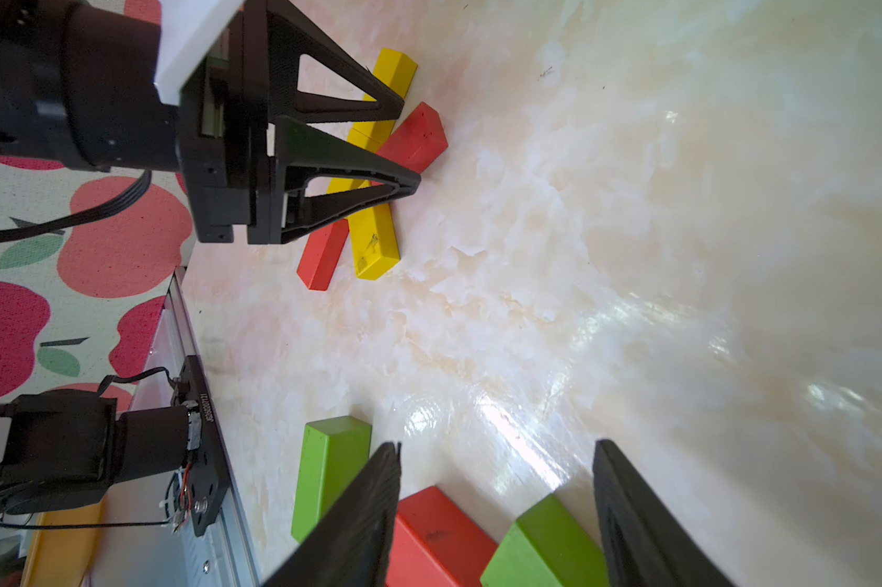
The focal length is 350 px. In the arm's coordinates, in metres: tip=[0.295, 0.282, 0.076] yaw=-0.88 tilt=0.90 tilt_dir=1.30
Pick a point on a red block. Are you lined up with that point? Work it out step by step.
Red block: at (443, 549)
Going straight down, the gripper lands at: (585, 425)
Gap right in the picture ≈ -0.060 m
Gap up in the picture ≈ -0.050 m
Picture right, in the arm's axes = (cos(yaw), sin(yaw)) = (cos(-0.88), sin(-0.88)) = (0.637, -0.771)
Picture up, in the arm's axes = (-sin(yaw), cos(yaw)) = (0.771, 0.637)
Move = gap right * picture right + gap up * picture up = -0.060 * (0.637, -0.771) + (-0.050) * (0.771, 0.637) = (-0.077, 0.014) m
Target = tip + move = (0.295, 0.282) + (-0.077, 0.014) = (0.218, 0.296) m
Length of the move = sqrt((-0.077)^2 + 0.014^2) = 0.078 m
Lined up (within 0.02 m)? 0.078 >= 0.02, so no
